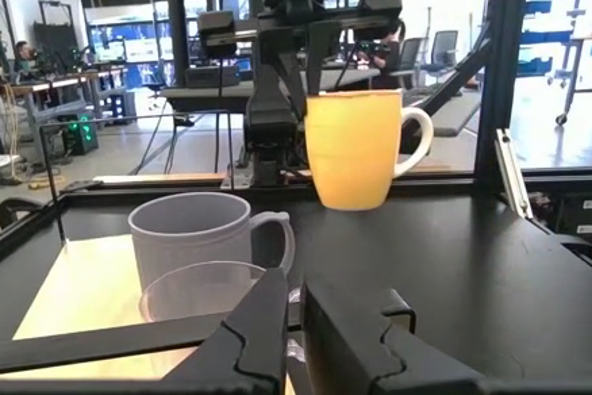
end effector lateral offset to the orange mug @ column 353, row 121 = Right 0.07 m
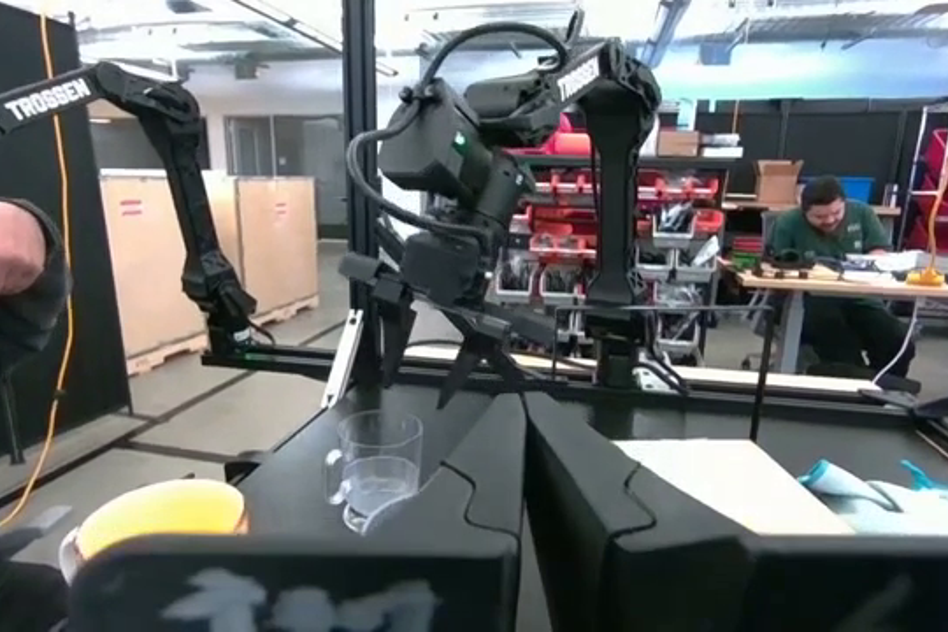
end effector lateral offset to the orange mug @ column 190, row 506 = Left 0.18 m
